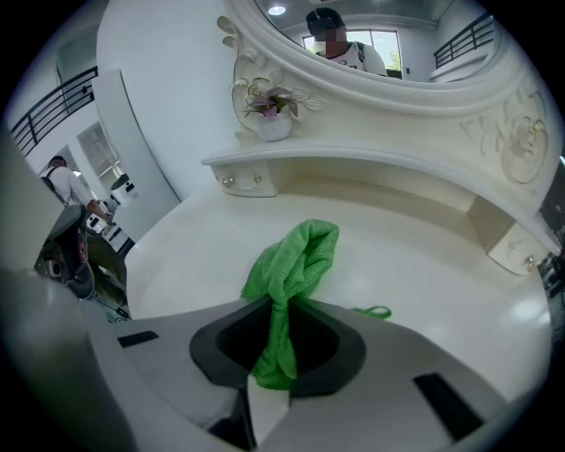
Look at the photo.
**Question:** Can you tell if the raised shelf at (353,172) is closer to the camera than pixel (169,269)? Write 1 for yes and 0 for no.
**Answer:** 0

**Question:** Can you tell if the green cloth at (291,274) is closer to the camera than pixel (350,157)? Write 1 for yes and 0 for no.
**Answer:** 1

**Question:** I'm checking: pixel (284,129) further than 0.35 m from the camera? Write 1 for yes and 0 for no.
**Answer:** 0

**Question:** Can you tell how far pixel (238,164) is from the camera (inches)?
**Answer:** 8.5 in

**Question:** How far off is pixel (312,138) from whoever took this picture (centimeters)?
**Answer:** 18.9 cm

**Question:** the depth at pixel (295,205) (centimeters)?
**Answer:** 21.9 cm

